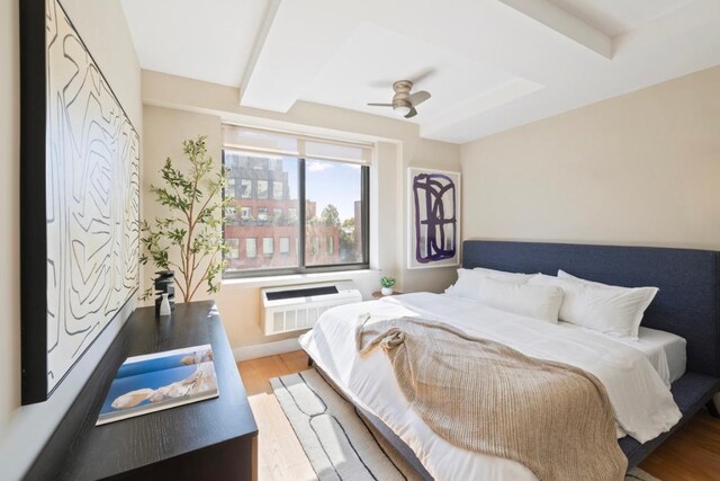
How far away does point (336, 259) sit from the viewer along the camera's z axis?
384 centimetres

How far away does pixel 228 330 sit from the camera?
3104mm

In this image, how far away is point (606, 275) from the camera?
2.69 m

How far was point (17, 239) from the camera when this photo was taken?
0.72 meters

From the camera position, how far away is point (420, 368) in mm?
1690

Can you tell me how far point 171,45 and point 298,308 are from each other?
7.81 feet

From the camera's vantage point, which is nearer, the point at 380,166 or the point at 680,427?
the point at 680,427

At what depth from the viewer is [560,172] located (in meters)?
3.15

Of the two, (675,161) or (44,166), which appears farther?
(675,161)

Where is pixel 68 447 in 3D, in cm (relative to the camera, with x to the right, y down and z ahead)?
(-79, 56, 86)

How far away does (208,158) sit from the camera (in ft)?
9.48

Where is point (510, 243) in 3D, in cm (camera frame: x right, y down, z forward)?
(167, 4, 350)

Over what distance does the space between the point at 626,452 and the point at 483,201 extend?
286 centimetres

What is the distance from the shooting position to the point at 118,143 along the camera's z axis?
159 centimetres

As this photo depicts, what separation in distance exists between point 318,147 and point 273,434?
2.77m

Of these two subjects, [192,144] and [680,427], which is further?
[192,144]

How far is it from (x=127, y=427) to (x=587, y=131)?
12.3 ft

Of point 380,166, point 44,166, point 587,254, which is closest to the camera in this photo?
point 44,166

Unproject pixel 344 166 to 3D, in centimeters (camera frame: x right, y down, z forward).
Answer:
(-19, -91, 386)

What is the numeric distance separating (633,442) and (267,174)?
11.4 ft

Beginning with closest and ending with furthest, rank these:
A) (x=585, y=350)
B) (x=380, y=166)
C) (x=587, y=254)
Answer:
1. (x=585, y=350)
2. (x=587, y=254)
3. (x=380, y=166)

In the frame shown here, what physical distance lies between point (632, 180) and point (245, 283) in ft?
11.7

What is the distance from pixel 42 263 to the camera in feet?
2.44
